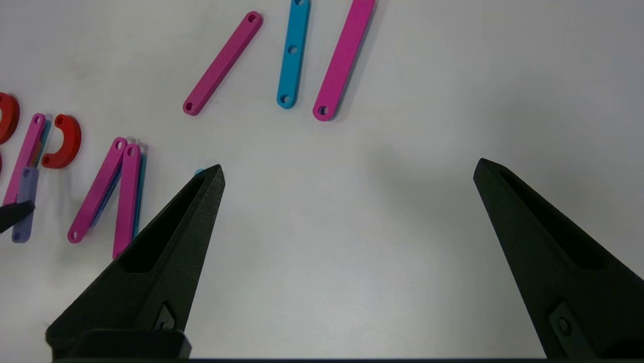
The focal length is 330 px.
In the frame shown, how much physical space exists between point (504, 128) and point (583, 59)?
3.08 inches

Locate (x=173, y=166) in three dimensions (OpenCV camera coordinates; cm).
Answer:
(-16.1, -2.0, 34.8)

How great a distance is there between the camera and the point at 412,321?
0.851 ft

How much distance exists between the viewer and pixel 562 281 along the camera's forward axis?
0.260ft

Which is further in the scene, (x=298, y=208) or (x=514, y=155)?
(x=298, y=208)

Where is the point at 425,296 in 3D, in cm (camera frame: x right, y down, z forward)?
(8.1, 8.8, 25.9)

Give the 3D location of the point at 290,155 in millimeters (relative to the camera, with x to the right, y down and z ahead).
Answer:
(-32, -29, 311)

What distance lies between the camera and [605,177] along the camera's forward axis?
0.24 metres

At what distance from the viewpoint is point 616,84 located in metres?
0.24

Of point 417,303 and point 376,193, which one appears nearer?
point 417,303

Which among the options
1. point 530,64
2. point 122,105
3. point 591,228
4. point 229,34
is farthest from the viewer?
point 122,105

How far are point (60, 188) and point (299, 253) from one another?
31.8cm

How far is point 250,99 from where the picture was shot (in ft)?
1.09

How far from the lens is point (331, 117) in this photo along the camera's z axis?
0.960 feet

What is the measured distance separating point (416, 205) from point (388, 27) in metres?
0.17

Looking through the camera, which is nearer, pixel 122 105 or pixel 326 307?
pixel 326 307

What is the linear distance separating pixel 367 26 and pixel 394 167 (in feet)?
0.43

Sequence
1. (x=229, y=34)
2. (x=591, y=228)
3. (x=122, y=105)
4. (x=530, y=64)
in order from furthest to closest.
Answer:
(x=122, y=105), (x=229, y=34), (x=530, y=64), (x=591, y=228)

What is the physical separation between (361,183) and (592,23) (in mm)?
219

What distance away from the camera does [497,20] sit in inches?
10.82

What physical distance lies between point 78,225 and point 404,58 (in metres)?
0.39

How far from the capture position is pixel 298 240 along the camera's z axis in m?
0.30

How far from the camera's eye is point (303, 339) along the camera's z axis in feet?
0.92
